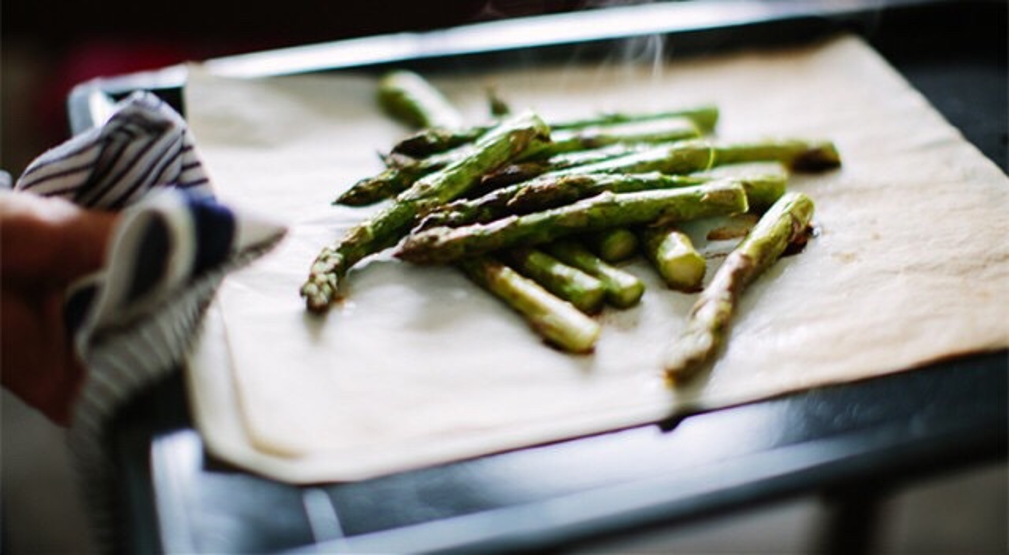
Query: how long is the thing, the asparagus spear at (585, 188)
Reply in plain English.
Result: It's about 15.2 cm long.
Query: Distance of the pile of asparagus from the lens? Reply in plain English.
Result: I'd say 73.8 cm.
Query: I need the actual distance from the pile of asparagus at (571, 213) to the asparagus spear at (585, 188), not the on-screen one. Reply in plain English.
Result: I'd say 2.2 cm.
